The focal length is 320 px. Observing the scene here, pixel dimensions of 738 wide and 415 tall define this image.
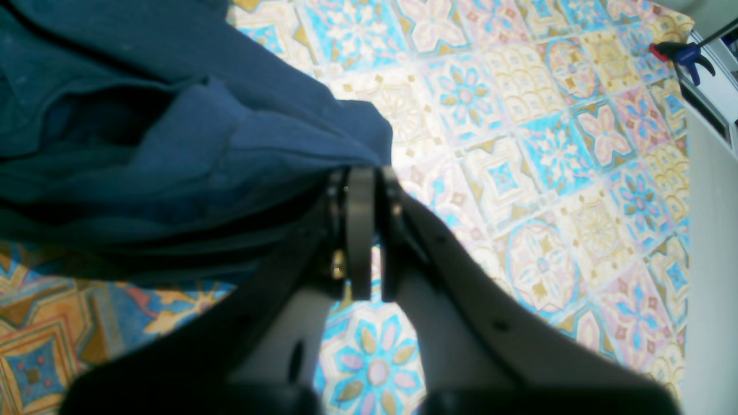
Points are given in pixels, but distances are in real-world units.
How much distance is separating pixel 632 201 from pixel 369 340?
1.149 ft

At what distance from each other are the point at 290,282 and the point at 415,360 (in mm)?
188

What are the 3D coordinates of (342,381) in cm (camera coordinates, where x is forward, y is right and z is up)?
(20.3, -1.7, -11.1)

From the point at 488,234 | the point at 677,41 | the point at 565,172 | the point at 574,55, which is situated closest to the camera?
the point at 488,234

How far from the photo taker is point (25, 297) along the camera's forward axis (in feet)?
0.527

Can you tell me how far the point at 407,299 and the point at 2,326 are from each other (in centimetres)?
20.8

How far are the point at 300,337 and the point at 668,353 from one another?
0.422 meters

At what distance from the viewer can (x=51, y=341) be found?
16.0 cm

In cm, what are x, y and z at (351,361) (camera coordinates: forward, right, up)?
(20.8, -1.1, -10.1)

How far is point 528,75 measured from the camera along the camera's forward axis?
353 millimetres

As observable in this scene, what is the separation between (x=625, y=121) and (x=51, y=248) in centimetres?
56.4

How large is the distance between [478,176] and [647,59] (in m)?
0.406

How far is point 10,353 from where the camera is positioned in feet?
0.502

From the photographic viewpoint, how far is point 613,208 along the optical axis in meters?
0.344

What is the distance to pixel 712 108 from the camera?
0.510 metres

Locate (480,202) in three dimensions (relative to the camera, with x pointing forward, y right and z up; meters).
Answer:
(0.283, 0.101, 0.006)

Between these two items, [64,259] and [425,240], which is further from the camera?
[64,259]

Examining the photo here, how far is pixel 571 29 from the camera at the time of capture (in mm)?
410

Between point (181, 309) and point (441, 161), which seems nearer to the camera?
point (181, 309)

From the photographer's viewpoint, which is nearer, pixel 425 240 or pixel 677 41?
pixel 425 240

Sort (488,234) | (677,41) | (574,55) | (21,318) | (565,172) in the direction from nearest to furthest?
(21,318), (488,234), (565,172), (574,55), (677,41)

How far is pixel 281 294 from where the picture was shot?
0.064 m

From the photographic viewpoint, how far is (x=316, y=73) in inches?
10.23
